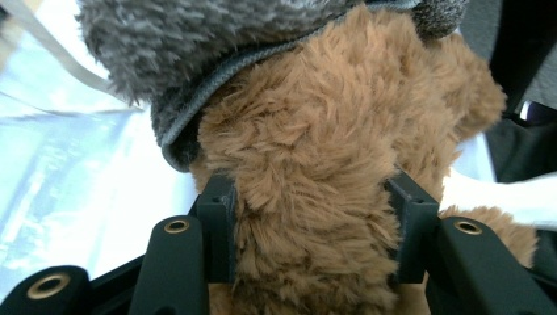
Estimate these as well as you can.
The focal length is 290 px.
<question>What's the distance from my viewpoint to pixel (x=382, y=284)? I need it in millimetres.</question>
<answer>79 mm, roughly.</answer>
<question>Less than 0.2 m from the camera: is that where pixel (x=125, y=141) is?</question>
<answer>No.</answer>
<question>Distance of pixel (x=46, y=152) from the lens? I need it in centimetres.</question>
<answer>Roughly 27.5 cm.</answer>
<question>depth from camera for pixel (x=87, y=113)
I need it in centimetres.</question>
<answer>It's roughly 28.6 cm from the lens.</answer>
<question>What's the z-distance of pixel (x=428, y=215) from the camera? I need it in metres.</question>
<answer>0.074 m or so.</answer>
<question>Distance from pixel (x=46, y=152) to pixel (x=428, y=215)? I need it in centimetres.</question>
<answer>Just about 33.3 cm.</answer>
